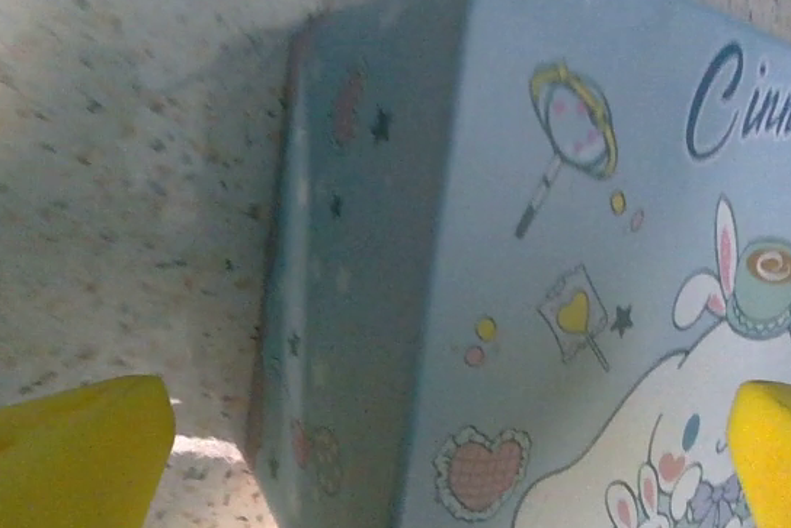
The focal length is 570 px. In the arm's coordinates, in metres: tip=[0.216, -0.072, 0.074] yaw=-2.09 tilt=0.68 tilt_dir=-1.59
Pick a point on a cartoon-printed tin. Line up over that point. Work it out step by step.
Cartoon-printed tin: pixel (580, 205)
Going straight down, the gripper lands at: (448, 406)
Error right in the image ≈ 0.016 m
Error up in the image ≈ 0.034 m
Image right, in the arm's axes = (cos(yaw), sin(yaw)) = (cos(-2.09), sin(-2.09)) = (-0.496, -0.868)
Image up, in the arm's axes = (-sin(yaw), cos(yaw)) = (0.868, -0.496)
Move = error right × image right + error up × image up = 0.016 × (-0.496, -0.868) + 0.034 × (0.868, -0.496) = (0.022, -0.031) m
Goal = tip + move = (0.216, -0.072) + (0.022, -0.031) = (0.238, -0.103) m
Length of the move = √(0.022² + (-0.031)²) = 0.038 m
Lined up before the move (within 0.02 m)? 0.038 ≥ 0.02, so no
